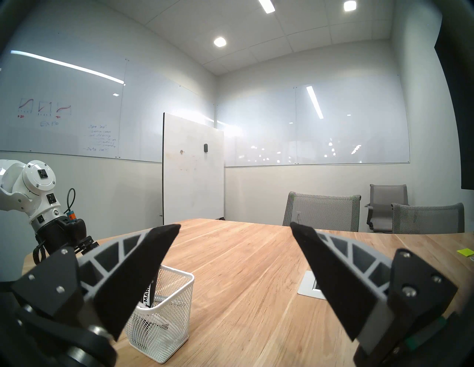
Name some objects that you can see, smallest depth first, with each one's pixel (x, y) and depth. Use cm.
white mesh pen holder: [157, 331], 18.9 cm
gray mesh chair: [338, 213], 98.7 cm
gray mesh chair: [379, 218], 187.5 cm
wall-mounted whiteboard: [363, 119], 216.0 cm
freestanding whiteboard: [193, 167], 252.3 cm

